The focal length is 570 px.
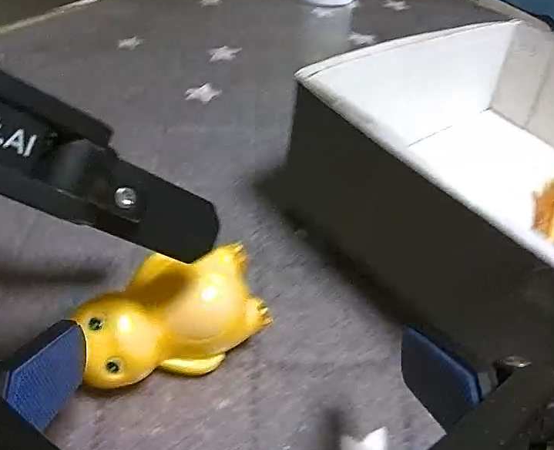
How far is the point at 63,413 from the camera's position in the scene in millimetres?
186

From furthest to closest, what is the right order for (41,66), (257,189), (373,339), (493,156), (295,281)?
(41,66), (493,156), (257,189), (295,281), (373,339)

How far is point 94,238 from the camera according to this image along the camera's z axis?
256mm

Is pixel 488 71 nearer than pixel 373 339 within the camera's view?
No

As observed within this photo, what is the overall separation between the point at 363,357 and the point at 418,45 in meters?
0.159

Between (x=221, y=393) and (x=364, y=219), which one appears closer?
(x=221, y=393)

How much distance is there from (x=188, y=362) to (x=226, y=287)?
3.1cm

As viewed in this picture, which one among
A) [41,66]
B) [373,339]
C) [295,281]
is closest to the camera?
[373,339]

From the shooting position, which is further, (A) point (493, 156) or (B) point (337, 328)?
(A) point (493, 156)

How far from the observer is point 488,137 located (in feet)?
1.123

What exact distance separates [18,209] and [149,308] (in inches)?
4.93

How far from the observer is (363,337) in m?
0.225

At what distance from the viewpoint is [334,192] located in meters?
0.240

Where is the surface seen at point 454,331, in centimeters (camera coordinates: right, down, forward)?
(6.8, 4.1, 21.0)

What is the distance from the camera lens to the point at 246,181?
0.299 meters

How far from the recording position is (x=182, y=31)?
17.92 inches

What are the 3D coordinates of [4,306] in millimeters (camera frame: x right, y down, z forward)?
(-113, 35, 219)

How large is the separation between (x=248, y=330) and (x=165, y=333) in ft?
0.095

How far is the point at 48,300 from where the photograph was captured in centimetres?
22.5

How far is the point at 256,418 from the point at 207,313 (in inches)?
1.67

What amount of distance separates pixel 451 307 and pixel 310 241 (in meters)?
0.081

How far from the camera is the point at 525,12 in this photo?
1119 mm

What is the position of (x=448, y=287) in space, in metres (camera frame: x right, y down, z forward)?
(0.063, 0.023, 0.204)
